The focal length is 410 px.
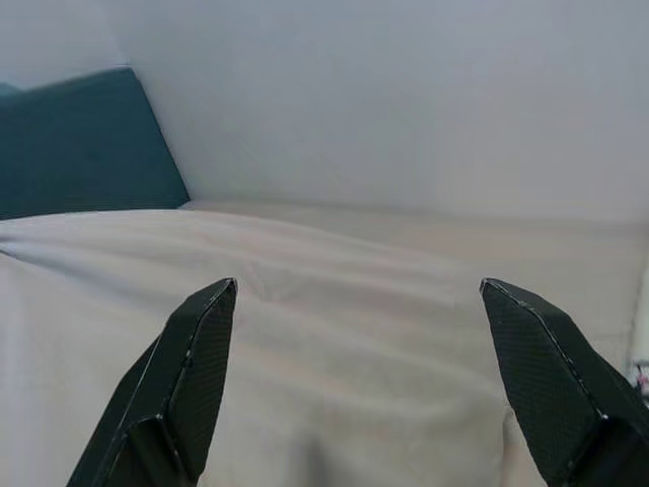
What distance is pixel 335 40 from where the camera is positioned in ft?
2.602

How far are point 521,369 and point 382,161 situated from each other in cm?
77.8

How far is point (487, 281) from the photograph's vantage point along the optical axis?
0.376ft

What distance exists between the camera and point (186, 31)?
0.856 m

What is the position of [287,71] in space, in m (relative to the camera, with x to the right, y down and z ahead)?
(-0.076, -0.336, 0.833)

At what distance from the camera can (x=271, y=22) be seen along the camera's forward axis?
80.3cm

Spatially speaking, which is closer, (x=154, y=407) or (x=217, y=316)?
(x=154, y=407)

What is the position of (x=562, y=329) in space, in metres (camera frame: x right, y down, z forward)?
(0.048, 0.018, 0.083)

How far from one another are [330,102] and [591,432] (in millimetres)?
823

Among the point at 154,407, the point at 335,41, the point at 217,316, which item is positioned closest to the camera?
the point at 154,407

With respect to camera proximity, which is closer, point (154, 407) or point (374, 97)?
point (154, 407)

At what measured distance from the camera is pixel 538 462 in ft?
0.273

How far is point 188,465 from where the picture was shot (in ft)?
0.248

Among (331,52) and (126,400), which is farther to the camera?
(331,52)

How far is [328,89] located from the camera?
82.5cm

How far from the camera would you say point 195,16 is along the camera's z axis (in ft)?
2.733

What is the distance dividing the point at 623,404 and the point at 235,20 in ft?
2.974

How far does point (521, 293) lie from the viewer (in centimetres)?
9.8

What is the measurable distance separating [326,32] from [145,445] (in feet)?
2.762

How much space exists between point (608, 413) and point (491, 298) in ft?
0.150

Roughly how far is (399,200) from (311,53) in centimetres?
34.1

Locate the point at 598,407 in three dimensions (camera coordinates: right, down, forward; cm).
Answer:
(4.5, 2.8, 6.7)

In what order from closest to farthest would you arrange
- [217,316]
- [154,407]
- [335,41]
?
[154,407]
[217,316]
[335,41]
